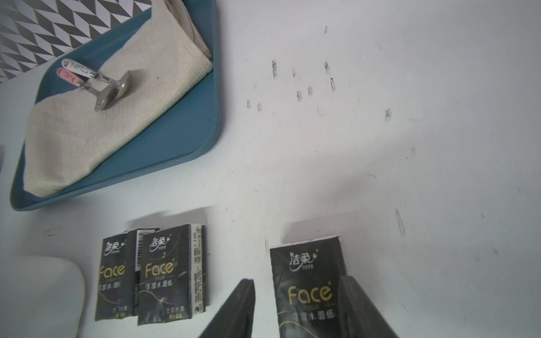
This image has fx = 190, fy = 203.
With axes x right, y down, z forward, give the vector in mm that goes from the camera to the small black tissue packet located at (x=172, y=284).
[-81, 74, 138]

